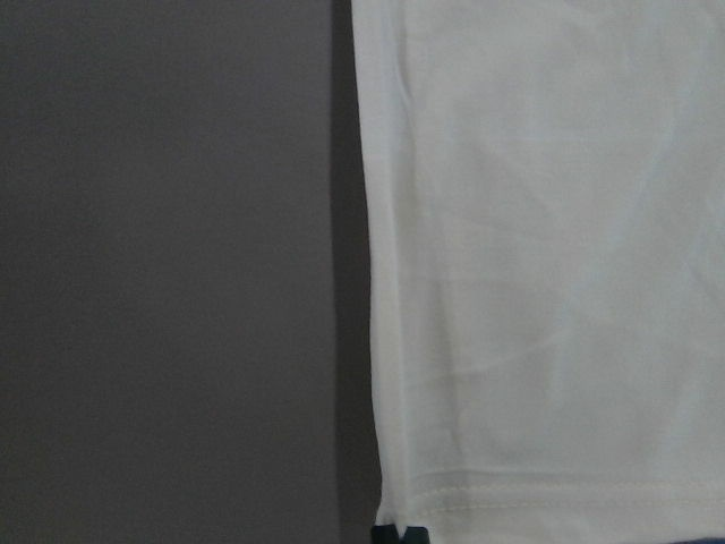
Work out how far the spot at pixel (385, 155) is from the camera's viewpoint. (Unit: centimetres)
The spot at pixel (385, 155) sits about 17.8 cm away.
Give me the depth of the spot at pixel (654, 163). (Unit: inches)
About 7.4 in.
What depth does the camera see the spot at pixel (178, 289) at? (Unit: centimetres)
That's 17.2 cm.
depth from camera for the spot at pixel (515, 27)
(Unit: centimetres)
Close to 18.4 cm.
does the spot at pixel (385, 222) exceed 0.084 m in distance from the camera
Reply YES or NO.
YES
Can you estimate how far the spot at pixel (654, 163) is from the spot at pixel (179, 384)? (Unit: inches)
7.1 in or so.
